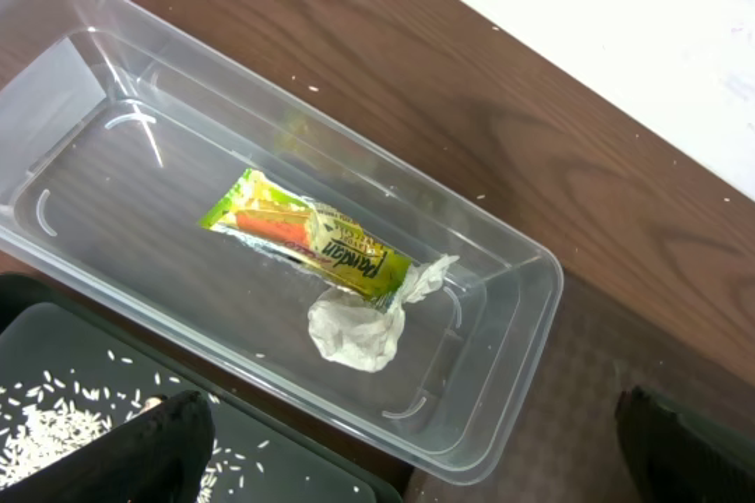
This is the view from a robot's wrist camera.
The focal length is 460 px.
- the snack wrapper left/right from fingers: 8.8 centimeters to the left.
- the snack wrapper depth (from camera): 30.2 centimeters.
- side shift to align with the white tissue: 3.5 centimeters to the left.
